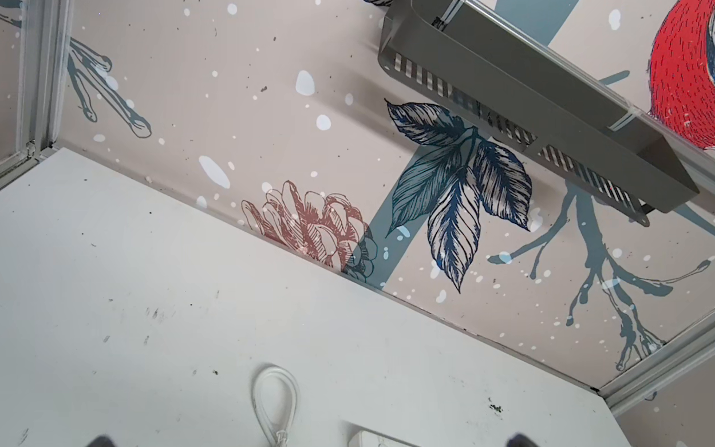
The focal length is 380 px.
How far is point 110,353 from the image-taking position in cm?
36.9

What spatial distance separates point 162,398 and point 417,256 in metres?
0.489

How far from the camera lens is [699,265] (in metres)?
0.759

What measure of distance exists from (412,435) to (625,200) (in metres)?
0.386

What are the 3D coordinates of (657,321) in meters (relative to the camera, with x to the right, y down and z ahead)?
(0.570, 0.179, 0.825)

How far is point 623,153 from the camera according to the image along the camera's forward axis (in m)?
0.461

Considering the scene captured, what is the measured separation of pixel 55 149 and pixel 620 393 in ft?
3.813

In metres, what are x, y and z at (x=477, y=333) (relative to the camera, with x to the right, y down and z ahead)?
(0.239, 0.212, 0.829)

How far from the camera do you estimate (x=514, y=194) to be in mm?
688

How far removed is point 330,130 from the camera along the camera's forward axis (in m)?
0.611

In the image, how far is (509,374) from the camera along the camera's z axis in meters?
0.747

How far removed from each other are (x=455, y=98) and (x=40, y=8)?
54.2 cm

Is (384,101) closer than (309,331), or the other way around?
(309,331)

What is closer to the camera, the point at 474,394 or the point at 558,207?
the point at 474,394

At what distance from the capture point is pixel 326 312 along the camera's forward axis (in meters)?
0.596

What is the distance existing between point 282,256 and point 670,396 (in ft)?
2.626

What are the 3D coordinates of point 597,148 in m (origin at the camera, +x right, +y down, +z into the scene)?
(0.256, -0.075, 0.459)

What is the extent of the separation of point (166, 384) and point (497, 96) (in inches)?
17.66

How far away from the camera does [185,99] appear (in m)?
0.567

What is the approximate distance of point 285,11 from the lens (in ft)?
1.721

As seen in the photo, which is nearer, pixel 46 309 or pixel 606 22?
pixel 46 309

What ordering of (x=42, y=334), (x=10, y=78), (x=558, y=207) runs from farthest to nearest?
1. (x=558, y=207)
2. (x=10, y=78)
3. (x=42, y=334)

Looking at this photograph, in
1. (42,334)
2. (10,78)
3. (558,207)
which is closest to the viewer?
(42,334)
